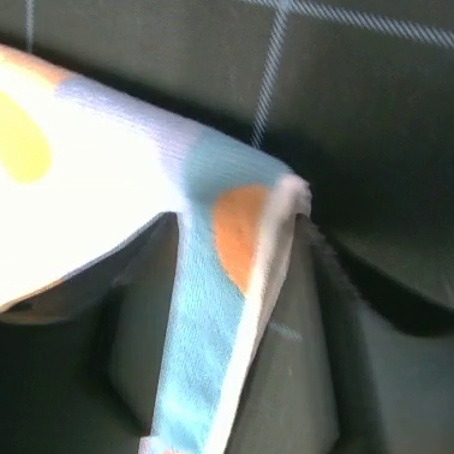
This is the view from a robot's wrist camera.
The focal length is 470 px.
the towel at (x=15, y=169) side relative to gripper (left/right) ... Left
fingertip approach offset of the towel ... 4.7 centimeters
